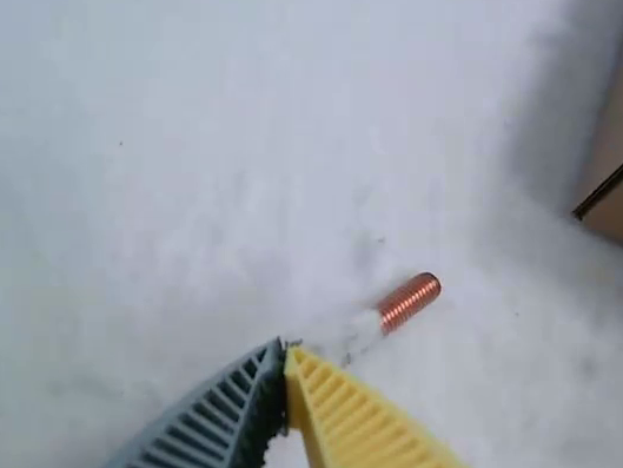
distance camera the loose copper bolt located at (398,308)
16.0 cm

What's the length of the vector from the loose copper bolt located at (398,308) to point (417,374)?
2.0 cm

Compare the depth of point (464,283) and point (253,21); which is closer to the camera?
point (464,283)

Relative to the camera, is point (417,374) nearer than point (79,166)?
yes

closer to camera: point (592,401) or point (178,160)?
point (592,401)

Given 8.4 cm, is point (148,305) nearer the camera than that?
no

